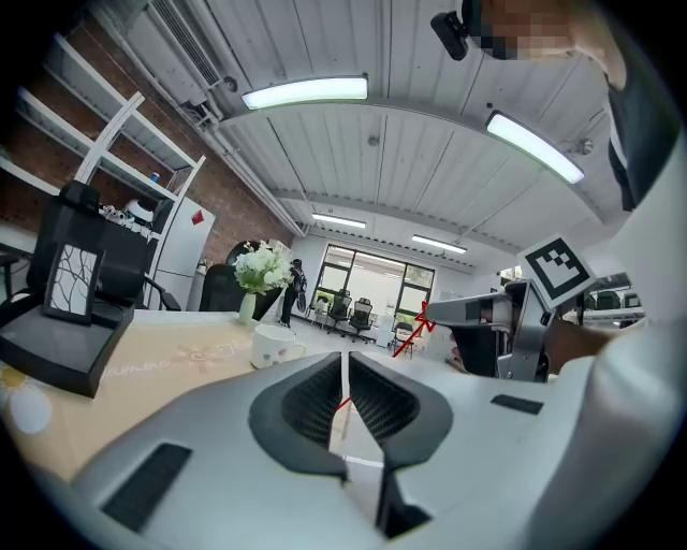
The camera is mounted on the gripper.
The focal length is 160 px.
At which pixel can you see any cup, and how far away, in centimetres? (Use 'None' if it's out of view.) column 274, row 344, 32cm
